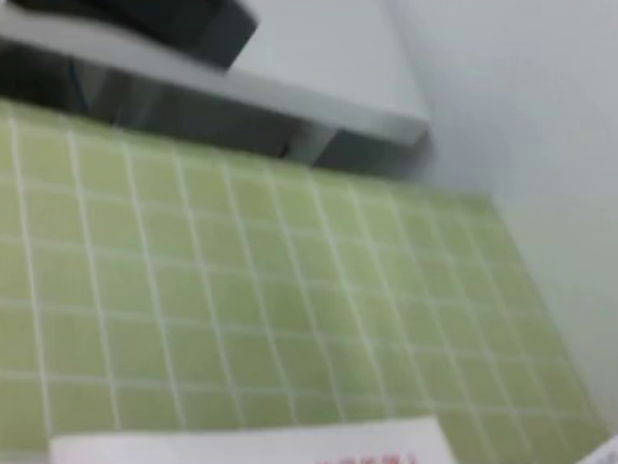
The distance from the camera to the point at x=218, y=388 is 56.4 cm.
The distance of the point at x=264, y=212 from the point at x=162, y=226 is about 9.1 cm.
The range from the camera to the point at x=162, y=226 is 62.2 cm.
The camera's distance to the point at x=264, y=212 comes out to 68.6 cm.
The point at x=472, y=56 sits 90.8 cm from the camera.
Relative to the camera, the point at x=567, y=42 sits at a depth of 82.5 cm.
The estimated depth of the point at x=594, y=24 from the camera is 80.5 cm.
The real-world distance between the point at x=567, y=42 and the point at x=218, y=388 is approximately 44.9 cm.
